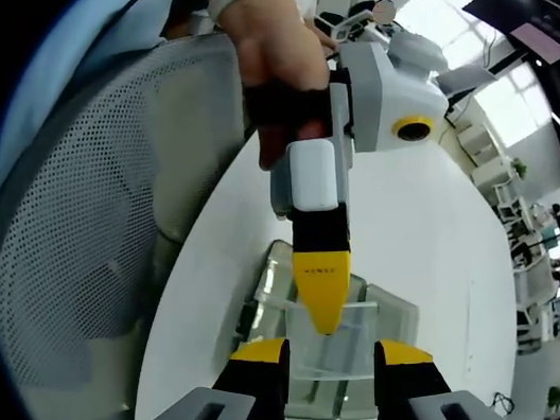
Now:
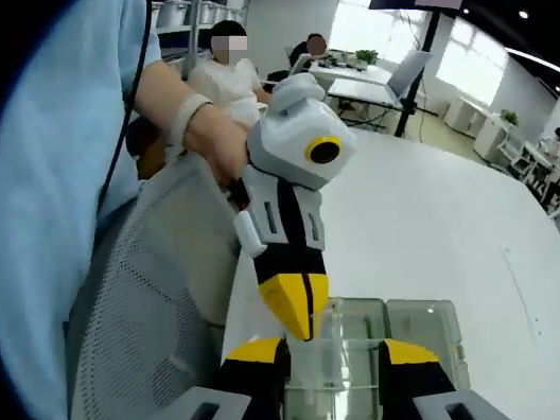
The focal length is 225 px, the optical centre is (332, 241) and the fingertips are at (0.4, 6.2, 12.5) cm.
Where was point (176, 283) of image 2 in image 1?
[144, 177]
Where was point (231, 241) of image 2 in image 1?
[223, 153]
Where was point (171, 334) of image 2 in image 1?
[116, 233]
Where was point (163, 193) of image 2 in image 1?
[176, 64]
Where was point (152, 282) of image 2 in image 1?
[117, 165]
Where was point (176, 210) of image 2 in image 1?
[181, 91]
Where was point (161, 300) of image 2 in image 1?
[118, 189]
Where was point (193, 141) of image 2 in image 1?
[236, 15]
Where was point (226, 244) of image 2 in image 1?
[217, 154]
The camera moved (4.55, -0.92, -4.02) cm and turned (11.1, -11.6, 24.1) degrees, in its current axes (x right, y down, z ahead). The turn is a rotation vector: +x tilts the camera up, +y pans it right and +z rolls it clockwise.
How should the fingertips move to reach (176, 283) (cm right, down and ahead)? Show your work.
Match in image 1: (144, 177)
Lens distortion: too large to triangulate
Depth ≈ 22.3 cm
Right of the camera ≈ -19.1 cm
Down from the camera ≈ 5.1 cm
From the fingertips = (right, down, depth) − fingertips = (-19.1, 5.1, 22.3) − (0.4, 6.2, 12.5) = (-19.5, -1.1, 9.8) cm
Between the fingers? no
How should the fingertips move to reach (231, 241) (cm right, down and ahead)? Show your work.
Match in image 1: (223, 153)
Lens distortion: too large to triangulate
Depth ≈ 32.3 cm
Right of the camera ≈ -15.6 cm
Down from the camera ≈ -0.1 cm
From the fingertips = (right, down, depth) − fingertips = (-15.6, -0.1, 32.3) − (0.4, 6.2, 12.5) = (-16.0, -6.3, 19.8) cm
Between the fingers? no
